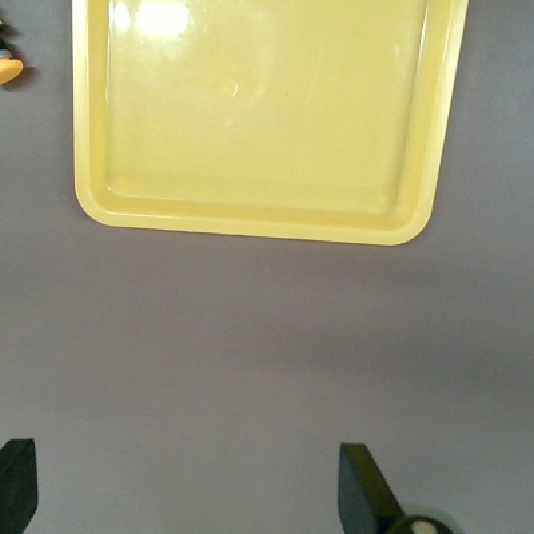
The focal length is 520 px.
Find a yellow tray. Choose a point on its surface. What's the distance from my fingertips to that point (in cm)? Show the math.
Where the fingertips would meet: at (192, 454), depth ≈ 16.4 cm
Yellow tray: at (263, 84), depth ≈ 48.2 cm
Forward = object depth - fingertip depth = 48.2 - 16.4 = 31.8 cm
Right of the fingertips ≈ 4.6 cm
Down from the fingertips ≈ -23.0 cm
Total distance = √(forward² + right² + down²) = √(31.8² + 4.6² + (-23.0)²) = 39.5 cm
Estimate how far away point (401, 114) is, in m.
0.485
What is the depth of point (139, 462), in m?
0.590
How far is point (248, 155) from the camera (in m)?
0.500
